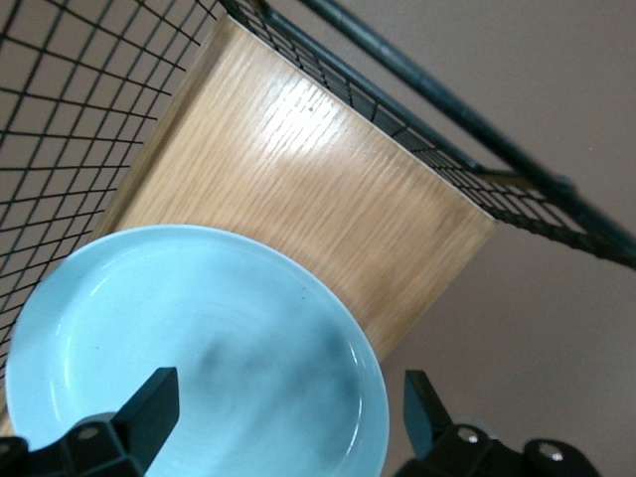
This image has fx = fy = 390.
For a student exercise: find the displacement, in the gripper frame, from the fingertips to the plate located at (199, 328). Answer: 4.6 centimeters to the left, then 1.7 centimeters up, then 1.8 centimeters forward
